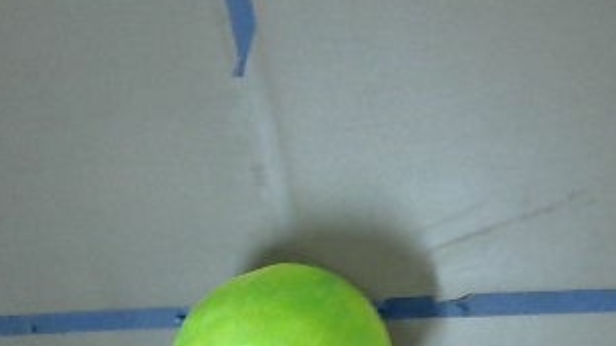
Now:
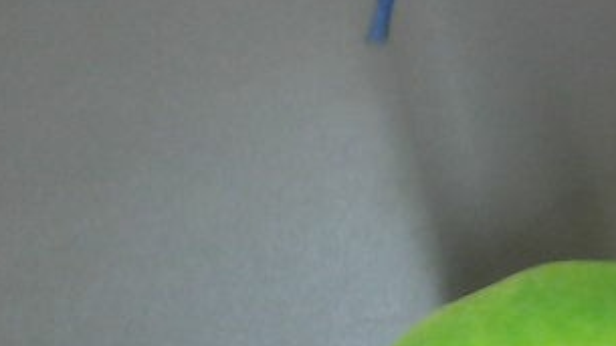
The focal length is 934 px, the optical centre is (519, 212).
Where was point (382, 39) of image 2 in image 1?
[240, 76]
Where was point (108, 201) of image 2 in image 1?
[109, 132]
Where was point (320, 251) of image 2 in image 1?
[208, 171]
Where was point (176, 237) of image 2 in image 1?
[141, 154]
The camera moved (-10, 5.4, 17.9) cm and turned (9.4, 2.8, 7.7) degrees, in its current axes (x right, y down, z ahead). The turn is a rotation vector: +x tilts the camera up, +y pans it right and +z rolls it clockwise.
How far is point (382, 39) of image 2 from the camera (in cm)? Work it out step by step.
Same point in image 1: (240, 76)
Lens distortion: small
With the camera's turn undone = (240, 76) rotated by (-9.4, -2.8, -7.7) degrees = (186, 271)
Disparity in y = 271 - 39 = 232 px
Pixels from centre = 271 - 212 = 59 px
Depth = (focal length * move down - pixels from centre * move ahead) / disparity = (934 * 5.4 - 59 * 17.9) / 232 = (5043.6 - 1056.1) / 232 = 3987.5 / 232 = 17.2 cm
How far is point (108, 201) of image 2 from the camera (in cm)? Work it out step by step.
Same point in image 1: (109, 132)
Lens distortion: small
With the camera's turn undone = (109, 132) rotated by (-9.4, -2.8, -7.7) degrees = (55, 346)
Disparity in y = 346 - 201 = 145 px
Pixels from centre = 346 - 212 = 134 px
Depth = (focal length * move down - pixels from centre * move ahead) / disparity = (934 * 5.4 - 134 * 17.9) / 145 = (5043.6 - 2398.6) / 145 = 2645 / 145 = 18.2 cm
